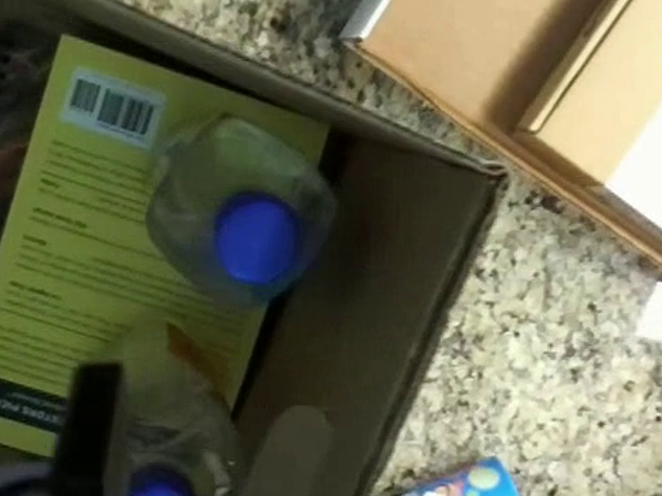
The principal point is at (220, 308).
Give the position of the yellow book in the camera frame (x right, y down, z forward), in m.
(-0.069, -0.013, 0.522)
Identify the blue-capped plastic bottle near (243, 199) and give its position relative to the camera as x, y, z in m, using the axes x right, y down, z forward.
(0.007, -0.035, 0.342)
